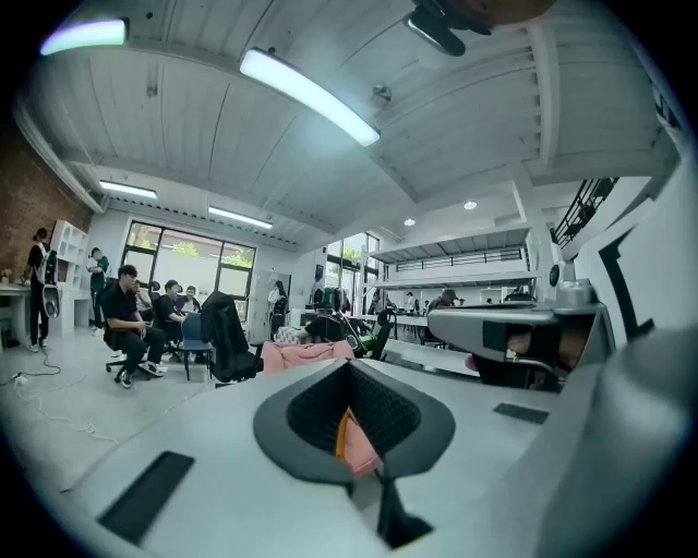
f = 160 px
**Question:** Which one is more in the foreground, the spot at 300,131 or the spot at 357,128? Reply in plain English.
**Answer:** That would be the spot at 357,128.

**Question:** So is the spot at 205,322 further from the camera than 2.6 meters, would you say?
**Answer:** No

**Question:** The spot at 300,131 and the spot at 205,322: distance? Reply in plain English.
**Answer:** I'd say 2.15 meters.

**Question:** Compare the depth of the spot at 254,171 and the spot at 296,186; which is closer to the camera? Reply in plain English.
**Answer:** That's the spot at 254,171.

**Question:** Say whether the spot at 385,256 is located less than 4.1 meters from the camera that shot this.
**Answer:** Yes

